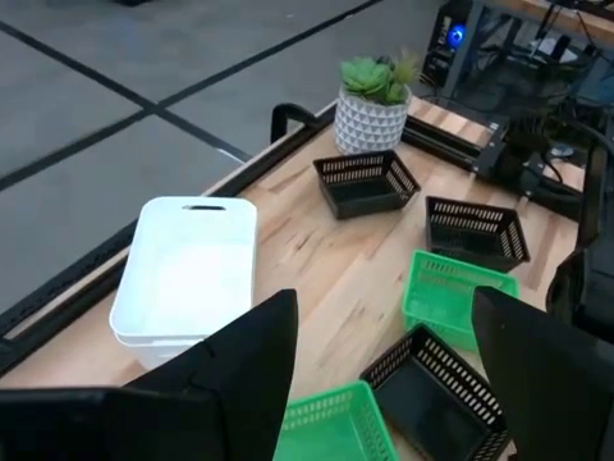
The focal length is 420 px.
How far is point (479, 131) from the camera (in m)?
0.930
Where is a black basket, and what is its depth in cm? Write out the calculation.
Pixel: (438, 402)
Edges: (407, 438), (475, 370)
Apparent size = √((475 - 407)² + (438 - 370)²) = 96 px
Physical size ≈ 11.2 cm
Distance = focal length · physical size / apparent size = 420 · 11.2 / 96 = 49.0 cm
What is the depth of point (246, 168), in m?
0.719
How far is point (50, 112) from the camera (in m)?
2.127
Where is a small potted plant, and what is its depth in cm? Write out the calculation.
Pixel: (375, 91)
Edges: (369, 151), (381, 57)
Apparent size = √((381 - 369)² + (151 - 57)²) = 95 px
Physical size ≈ 16.7 cm
Distance = focal length · physical size / apparent size = 420 · 16.7 / 95 = 73.8 cm
